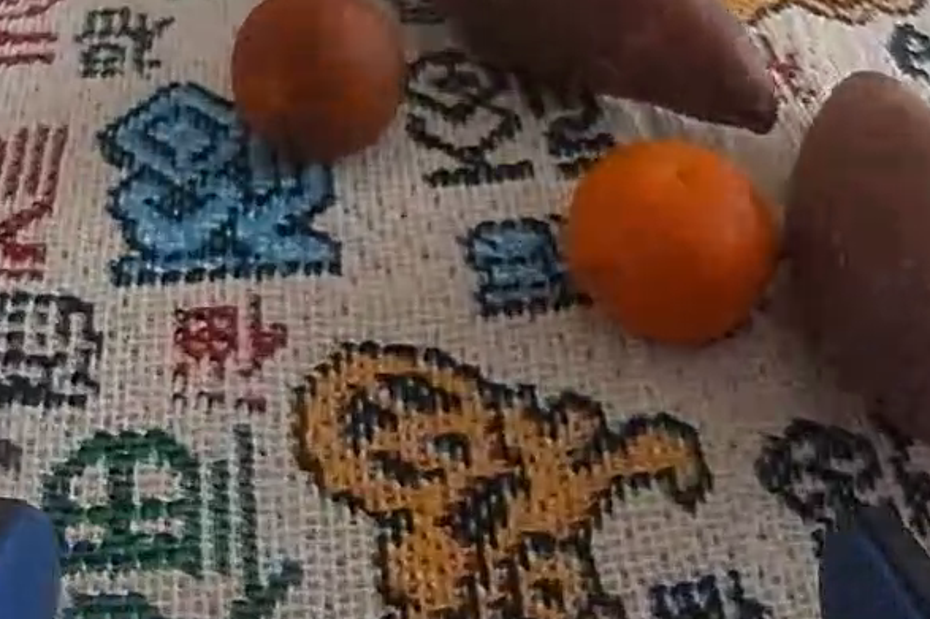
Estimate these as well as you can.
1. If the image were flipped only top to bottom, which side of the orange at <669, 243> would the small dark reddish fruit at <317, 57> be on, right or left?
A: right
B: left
B
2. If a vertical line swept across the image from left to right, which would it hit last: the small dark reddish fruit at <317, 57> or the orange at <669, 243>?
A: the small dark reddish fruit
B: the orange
B
